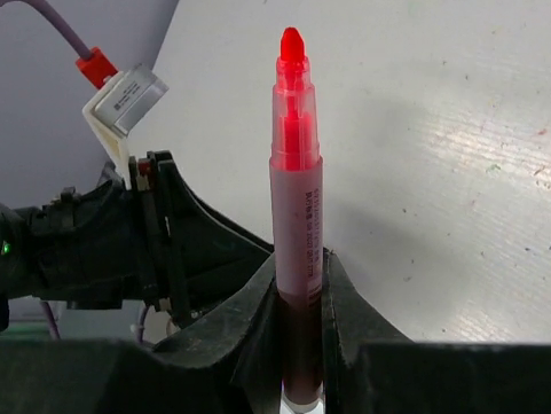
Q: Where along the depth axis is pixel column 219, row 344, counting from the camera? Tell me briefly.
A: Close to 0.076 m.
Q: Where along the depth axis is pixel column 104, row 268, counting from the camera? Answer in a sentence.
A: I'd estimate 0.294 m.
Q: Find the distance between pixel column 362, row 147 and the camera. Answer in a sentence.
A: Pixel column 362, row 147 sits about 0.407 m away.
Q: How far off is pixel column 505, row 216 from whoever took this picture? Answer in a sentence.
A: I'd estimate 0.304 m.
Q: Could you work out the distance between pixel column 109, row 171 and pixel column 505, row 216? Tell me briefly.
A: 0.639 m
